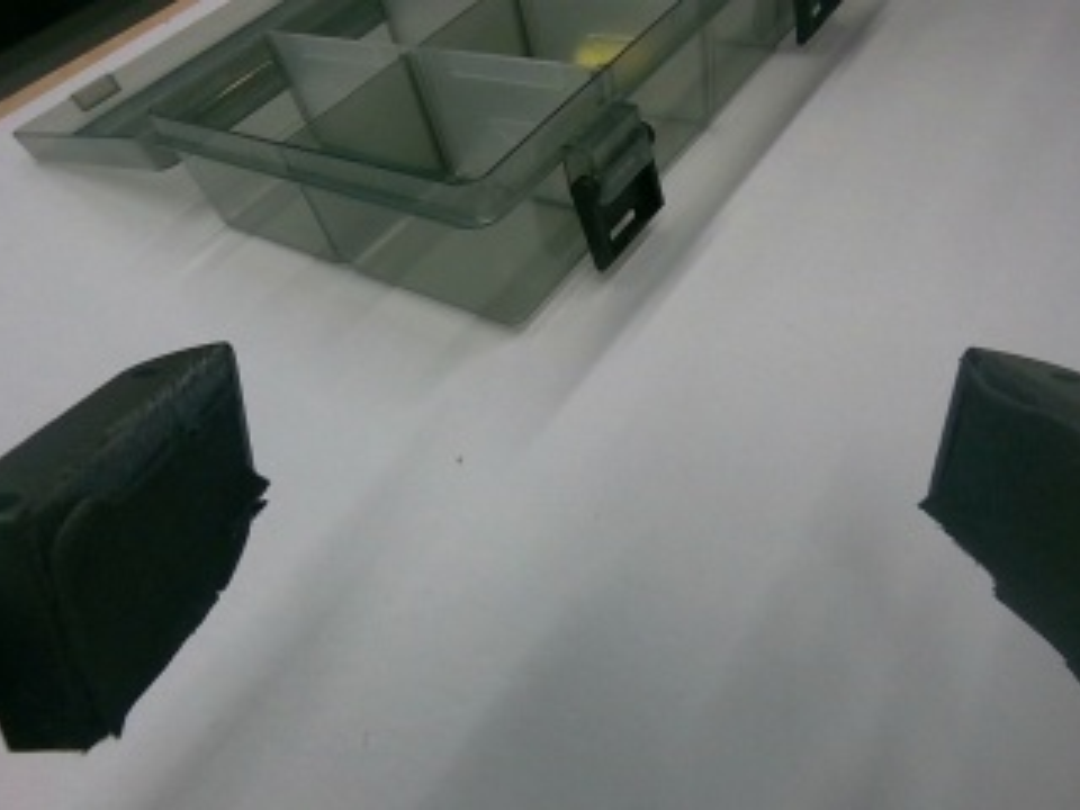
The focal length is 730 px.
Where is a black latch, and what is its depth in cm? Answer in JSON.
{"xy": [612, 170], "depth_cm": 16.5}
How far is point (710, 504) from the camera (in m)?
0.136
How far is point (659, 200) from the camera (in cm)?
18.5
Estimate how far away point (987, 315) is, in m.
0.151
